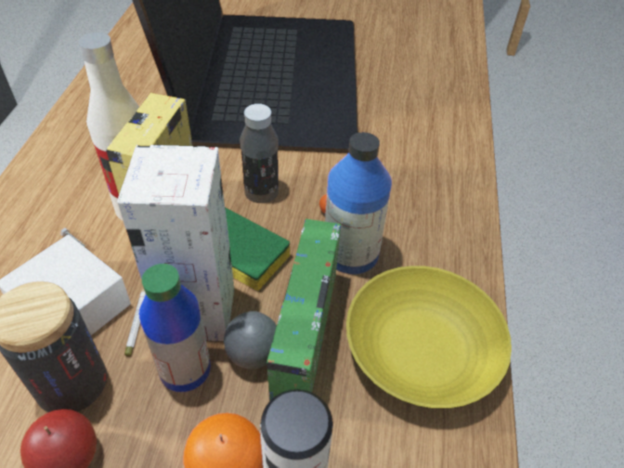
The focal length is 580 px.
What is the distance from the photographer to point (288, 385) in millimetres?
527

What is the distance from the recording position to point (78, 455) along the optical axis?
48.9 centimetres

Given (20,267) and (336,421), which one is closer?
(336,421)

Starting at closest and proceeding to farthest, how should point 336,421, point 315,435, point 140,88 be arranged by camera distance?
point 315,435
point 336,421
point 140,88

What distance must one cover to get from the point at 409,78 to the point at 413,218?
31.6 cm

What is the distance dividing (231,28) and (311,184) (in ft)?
1.317

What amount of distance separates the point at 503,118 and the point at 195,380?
6.439 feet

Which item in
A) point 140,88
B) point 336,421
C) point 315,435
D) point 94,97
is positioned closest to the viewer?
point 315,435

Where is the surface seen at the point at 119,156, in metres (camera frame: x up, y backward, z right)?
(0.072, -0.539, -0.178)

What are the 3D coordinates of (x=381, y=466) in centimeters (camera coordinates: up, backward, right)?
(-21.3, -53.2, 6.3)

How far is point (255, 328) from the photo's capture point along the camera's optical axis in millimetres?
560

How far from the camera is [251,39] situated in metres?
0.990

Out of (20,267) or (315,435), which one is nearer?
(315,435)

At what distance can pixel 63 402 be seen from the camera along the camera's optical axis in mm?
532

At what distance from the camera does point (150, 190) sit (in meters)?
0.469

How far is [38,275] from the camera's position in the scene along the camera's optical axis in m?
0.604

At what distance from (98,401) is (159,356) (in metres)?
0.094

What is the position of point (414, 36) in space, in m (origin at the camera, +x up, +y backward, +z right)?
(0.353, -1.038, 0.183)

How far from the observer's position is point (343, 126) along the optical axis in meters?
0.842

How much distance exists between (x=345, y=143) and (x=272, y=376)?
400 millimetres

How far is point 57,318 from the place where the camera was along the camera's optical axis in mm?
475

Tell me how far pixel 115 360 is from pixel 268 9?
2.446 ft
